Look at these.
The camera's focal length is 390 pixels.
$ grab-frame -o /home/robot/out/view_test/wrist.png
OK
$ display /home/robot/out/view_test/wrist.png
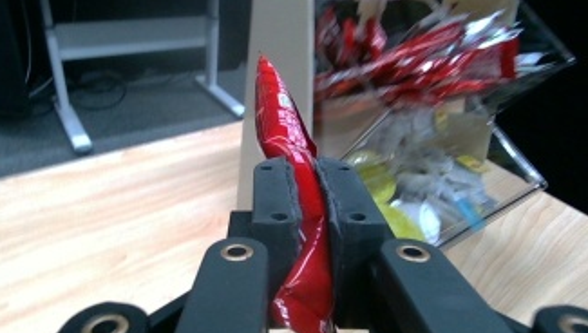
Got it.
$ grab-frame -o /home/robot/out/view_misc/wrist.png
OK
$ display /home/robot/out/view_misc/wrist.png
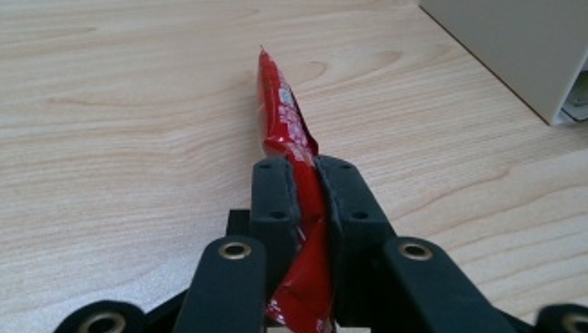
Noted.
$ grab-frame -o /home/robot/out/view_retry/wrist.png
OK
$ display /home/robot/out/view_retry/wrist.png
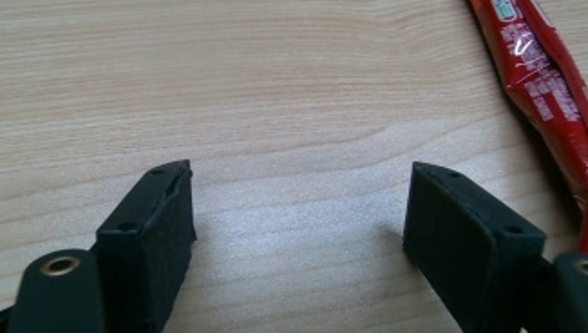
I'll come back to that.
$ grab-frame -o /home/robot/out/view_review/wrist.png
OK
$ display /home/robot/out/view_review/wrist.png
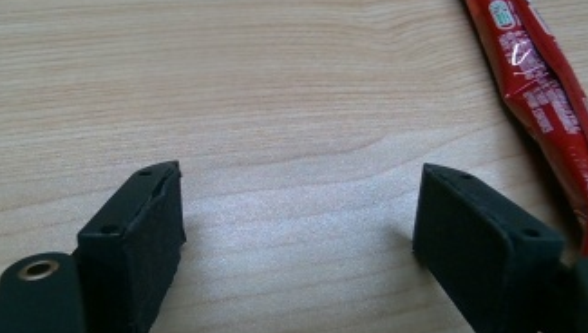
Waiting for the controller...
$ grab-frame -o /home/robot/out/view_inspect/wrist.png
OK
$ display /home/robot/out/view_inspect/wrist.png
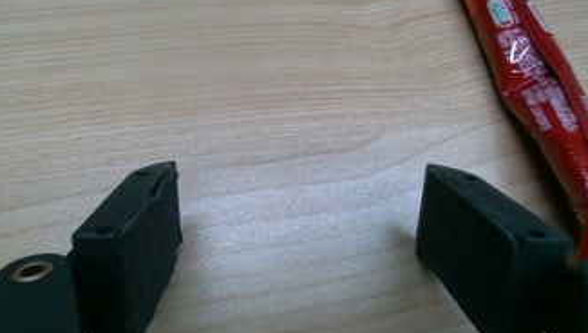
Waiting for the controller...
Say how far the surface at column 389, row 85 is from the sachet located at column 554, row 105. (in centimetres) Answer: About 4.7 cm.
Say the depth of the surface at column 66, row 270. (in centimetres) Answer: Looks like 6.0 cm.
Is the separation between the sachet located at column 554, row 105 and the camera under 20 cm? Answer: Yes
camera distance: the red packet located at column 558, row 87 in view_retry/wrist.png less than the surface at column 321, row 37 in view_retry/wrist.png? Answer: Yes
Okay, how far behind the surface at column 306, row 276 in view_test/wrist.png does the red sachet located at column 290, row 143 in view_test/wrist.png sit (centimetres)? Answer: About 3.5 cm.
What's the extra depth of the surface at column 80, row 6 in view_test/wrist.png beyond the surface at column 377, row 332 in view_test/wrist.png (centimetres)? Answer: Depth difference is 163.3 cm.
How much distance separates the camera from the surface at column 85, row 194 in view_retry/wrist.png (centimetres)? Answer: The camera is 11.0 cm from the surface at column 85, row 194 in view_retry/wrist.png.
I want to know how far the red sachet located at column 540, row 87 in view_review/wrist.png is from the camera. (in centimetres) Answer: Around 12.5 cm.
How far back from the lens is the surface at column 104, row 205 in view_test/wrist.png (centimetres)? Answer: 40.9 cm or so.
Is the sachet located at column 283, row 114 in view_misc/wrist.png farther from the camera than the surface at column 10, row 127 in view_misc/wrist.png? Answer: No
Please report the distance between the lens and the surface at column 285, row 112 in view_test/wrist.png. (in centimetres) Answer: 13.2 cm from the camera.
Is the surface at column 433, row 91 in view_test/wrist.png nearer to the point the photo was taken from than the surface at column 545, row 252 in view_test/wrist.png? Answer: Yes
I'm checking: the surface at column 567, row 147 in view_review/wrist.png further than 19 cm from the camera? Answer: No
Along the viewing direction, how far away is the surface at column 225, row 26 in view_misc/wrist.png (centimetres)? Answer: Depth: 23.1 cm.
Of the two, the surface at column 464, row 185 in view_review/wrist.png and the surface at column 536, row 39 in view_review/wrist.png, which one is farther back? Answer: Looks like the surface at column 536, row 39 in view_review/wrist.png.
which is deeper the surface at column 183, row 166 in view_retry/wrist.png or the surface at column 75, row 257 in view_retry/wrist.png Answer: The surface at column 183, row 166 in view_retry/wrist.png is further away.
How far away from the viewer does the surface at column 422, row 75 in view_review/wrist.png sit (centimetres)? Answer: 14.2 cm.
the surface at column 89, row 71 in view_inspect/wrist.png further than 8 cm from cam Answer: Yes
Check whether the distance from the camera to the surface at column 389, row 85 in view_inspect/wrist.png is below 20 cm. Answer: Yes
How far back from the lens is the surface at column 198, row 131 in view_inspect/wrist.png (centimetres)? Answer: Somewhere near 12.3 cm.
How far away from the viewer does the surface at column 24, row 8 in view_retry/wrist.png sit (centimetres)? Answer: It's roughly 14.8 cm from the lens.
